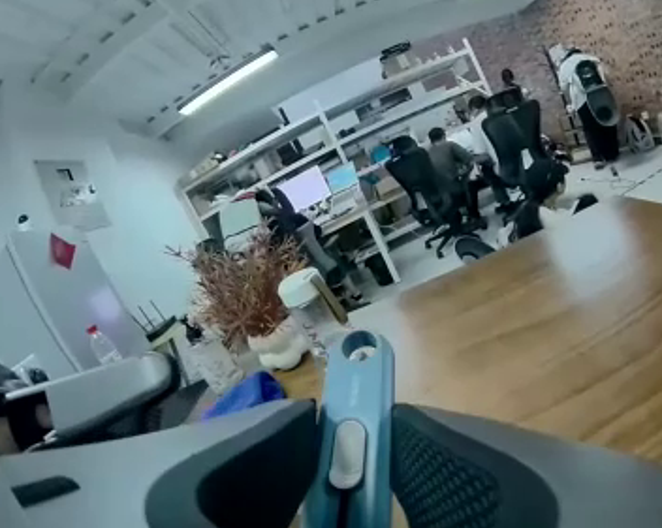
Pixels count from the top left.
The blue utility knife at (345,472) lies at roughly 9 cm from the camera.
Seen from the camera, point (422,81) lies at a depth of 309 cm.
Measured from the camera, the closer of point (363,147) and point (284,10) is point (284,10).
Point (168,70) has a depth from the camera of 239 cm.
The scene depth at point (164,29) is 182 cm.
